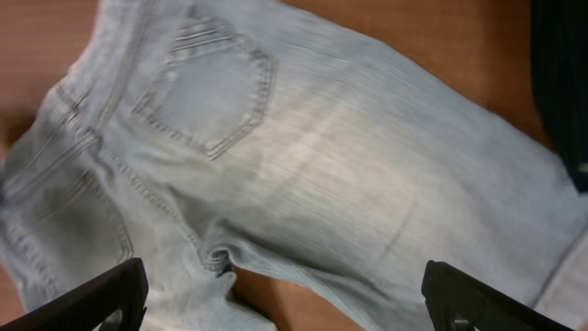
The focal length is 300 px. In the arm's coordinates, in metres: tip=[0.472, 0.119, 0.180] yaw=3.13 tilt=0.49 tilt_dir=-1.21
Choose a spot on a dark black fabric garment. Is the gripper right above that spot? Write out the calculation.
Dark black fabric garment: pixel (558, 15)
Going straight down, the gripper lands at: (329, 207)
Gap right in the picture ≈ 0.159 m
Gap up in the picture ≈ 0.142 m
Picture right, in the arm's axes = (cos(yaw), sin(yaw)) = (cos(3.13), sin(3.13)) = (-1.000, 0.012)
Picture up, in the arm's axes = (-sin(yaw), cos(yaw)) = (-0.012, -1.000)
Move = gap right × picture right + gap up × picture up = 0.159 × (-1.000, 0.012) + 0.142 × (-0.012, -1.000) = (-0.161, -0.140) m
Target = tip + move = (0.472, 0.119) + (-0.161, -0.140) = (0.311, -0.021) m
Length of the move = √((-0.161)² + (-0.140)²) = 0.213 m
Lined up (within 0.02 m)? 0.213 ≥ 0.02, so no
